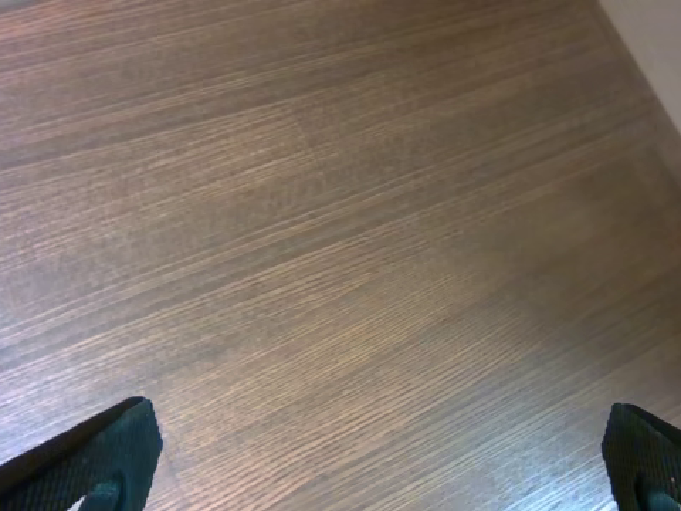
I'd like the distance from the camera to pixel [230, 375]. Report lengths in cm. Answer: 30.8 cm
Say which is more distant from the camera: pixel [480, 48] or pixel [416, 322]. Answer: Pixel [480, 48]
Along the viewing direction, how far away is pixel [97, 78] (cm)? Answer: 34.3 cm
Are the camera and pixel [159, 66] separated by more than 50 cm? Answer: No
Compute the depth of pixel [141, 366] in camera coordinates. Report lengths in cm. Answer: 30.4 cm
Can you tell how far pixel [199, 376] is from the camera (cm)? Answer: 30.6 cm
